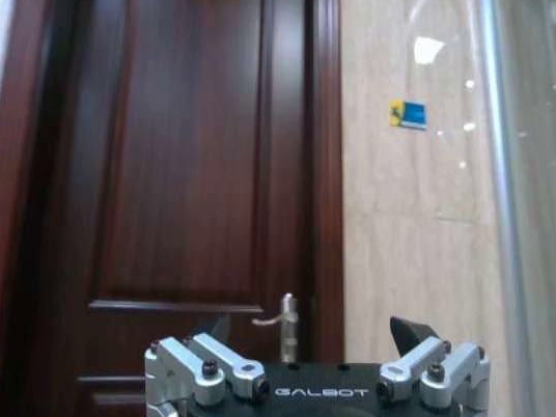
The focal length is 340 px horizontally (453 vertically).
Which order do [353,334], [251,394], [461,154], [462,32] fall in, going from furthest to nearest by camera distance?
[462,32]
[461,154]
[353,334]
[251,394]

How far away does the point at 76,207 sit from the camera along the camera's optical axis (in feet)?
2.820

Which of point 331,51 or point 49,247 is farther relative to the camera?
point 331,51

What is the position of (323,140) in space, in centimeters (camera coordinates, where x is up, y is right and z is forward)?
(13.8, 12.3, 90.6)

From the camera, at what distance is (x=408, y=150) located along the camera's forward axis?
95.5 centimetres

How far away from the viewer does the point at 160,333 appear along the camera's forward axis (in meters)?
0.842

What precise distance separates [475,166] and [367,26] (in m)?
0.453

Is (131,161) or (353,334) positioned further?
(131,161)

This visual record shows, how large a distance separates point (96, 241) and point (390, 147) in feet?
2.612

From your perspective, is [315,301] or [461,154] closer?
[315,301]

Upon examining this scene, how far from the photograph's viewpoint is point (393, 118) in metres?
0.968

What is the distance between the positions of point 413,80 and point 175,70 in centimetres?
70.1

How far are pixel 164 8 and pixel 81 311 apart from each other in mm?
664

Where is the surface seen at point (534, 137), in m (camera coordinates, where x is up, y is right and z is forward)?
(0.159, 0.767, 0.968)

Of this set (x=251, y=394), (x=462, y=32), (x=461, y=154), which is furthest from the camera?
(x=462, y=32)

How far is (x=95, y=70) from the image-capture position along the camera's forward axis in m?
0.933

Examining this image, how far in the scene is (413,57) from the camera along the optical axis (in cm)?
102.0

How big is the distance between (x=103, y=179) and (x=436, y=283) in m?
0.896

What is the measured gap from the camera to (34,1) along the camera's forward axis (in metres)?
0.835

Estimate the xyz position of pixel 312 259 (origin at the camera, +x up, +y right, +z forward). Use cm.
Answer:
(-10.0, 9.3, 88.4)

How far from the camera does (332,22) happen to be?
0.979 meters

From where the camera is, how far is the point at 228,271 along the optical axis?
90.0cm

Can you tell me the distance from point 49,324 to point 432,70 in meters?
1.154
